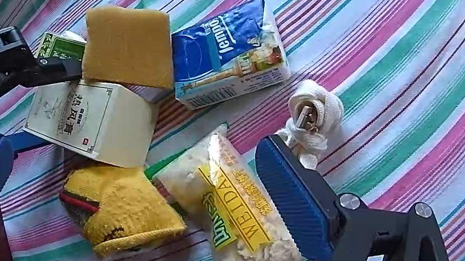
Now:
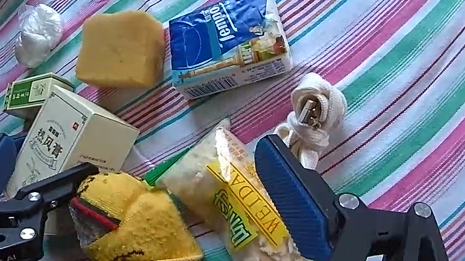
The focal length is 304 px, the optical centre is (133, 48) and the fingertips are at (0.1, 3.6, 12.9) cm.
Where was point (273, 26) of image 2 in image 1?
[270, 37]
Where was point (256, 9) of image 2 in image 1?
[253, 21]
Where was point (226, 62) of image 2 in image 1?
[225, 73]
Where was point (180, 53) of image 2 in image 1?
[182, 66]
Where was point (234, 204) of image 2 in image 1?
[218, 207]
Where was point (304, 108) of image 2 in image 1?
[301, 114]
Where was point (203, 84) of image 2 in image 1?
[204, 95]
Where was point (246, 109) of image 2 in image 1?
[245, 118]
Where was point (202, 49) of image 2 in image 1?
[202, 61]
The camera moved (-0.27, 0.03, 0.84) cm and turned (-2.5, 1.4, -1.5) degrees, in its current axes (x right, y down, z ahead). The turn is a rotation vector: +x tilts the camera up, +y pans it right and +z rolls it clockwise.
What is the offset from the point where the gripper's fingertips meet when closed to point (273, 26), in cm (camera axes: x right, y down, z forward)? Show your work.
Match in image 1: (270, 37)
Lens distortion: too large to triangulate
Depth by eye ≈ 15.8 cm
Right of the camera ≈ 7.9 cm
Down from the camera ≈ -1.2 cm
Offset = (right, down, depth) - fingertips = (7.9, -1.2, 15.8) - (0.1, 3.6, 12.9) = (7.8, -4.8, 2.9) cm
Is that point where the fingertips would close? no
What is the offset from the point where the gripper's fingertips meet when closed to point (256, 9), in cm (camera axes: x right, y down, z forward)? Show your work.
Match in image 1: (253, 21)
Lens distortion: small
Corrected for the turn = (253, 21) rotated by (2.5, -1.4, 1.5) degrees = (246, 11)
Disparity in x = 246 - 256 = -10 px
Pixels from centre = 246 - 133 = 113 px
Depth = (focal length × move right - pixels from centre × move ahead) / disparity = (304 × (-0.27) - 113 × 0.84) / (-10) = (-82.08 - 94.92) / (-10) = -177 / (-10) = 17.7 cm
Right of the camera ≈ 7.7 cm
Down from the camera ≈ -2.5 cm
Offset = (right, down, depth) - fingertips = (7.7, -2.5, 17.7) - (0.1, 3.6, 12.9) = (7.6, -6.1, 4.8) cm
Is that point where the fingertips would close? no
